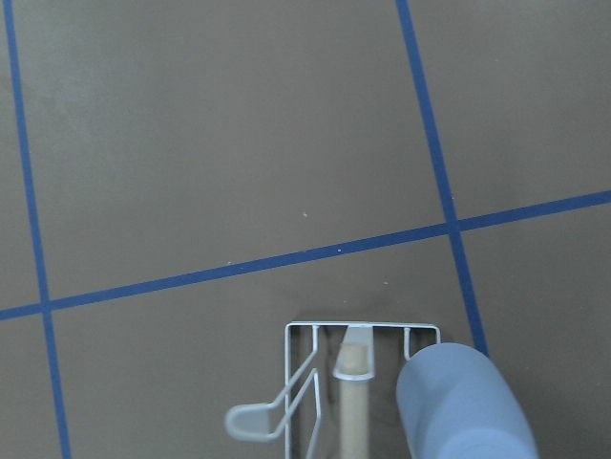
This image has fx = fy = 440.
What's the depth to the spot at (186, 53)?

About 0.429 metres.

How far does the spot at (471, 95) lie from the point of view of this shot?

About 0.385 metres.

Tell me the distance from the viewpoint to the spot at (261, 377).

About 0.404 metres.

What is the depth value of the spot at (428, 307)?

About 0.383 metres.

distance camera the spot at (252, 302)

About 0.409 metres.

